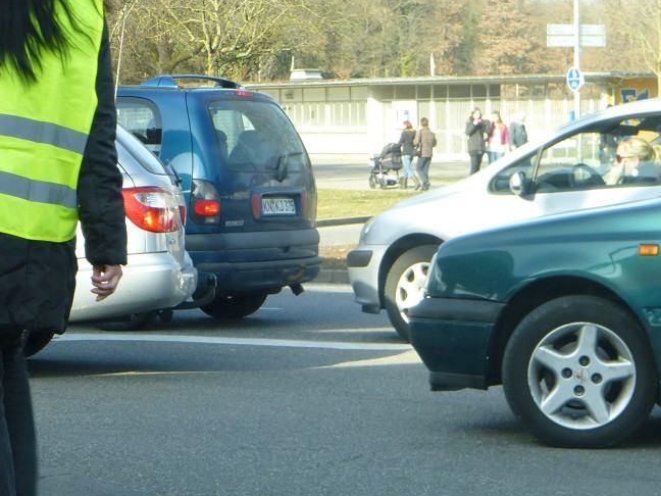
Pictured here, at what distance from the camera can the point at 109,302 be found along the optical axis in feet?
29.3

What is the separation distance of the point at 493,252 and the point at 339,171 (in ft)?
139

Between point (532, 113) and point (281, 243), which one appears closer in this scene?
point (281, 243)

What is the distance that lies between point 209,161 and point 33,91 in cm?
739

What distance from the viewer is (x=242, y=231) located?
11406 millimetres

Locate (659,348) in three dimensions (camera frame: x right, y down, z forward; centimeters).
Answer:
(141, 43, 622)

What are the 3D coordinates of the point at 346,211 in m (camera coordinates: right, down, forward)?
(0.28, -0.65, 26.23)

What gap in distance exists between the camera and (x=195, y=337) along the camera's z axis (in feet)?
36.5

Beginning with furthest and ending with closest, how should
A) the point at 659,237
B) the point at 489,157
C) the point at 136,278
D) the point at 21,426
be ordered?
the point at 489,157 > the point at 136,278 > the point at 659,237 > the point at 21,426

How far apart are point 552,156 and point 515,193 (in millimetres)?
439

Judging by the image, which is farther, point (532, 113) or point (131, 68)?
point (532, 113)

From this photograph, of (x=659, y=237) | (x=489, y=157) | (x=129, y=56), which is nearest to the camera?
(x=659, y=237)

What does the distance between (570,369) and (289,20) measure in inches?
1142

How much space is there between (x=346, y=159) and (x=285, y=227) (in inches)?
2071

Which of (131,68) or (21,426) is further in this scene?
(131,68)

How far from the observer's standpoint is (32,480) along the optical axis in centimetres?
424

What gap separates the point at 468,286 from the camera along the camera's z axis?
22.2 ft

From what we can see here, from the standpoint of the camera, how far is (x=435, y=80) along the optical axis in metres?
58.6

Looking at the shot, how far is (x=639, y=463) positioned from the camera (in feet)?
20.0

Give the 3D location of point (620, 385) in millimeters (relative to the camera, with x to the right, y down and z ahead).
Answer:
(1270, 601, 6374)

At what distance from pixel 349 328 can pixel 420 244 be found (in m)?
1.16

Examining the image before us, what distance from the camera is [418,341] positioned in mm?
6893

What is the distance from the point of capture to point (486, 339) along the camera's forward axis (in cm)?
667
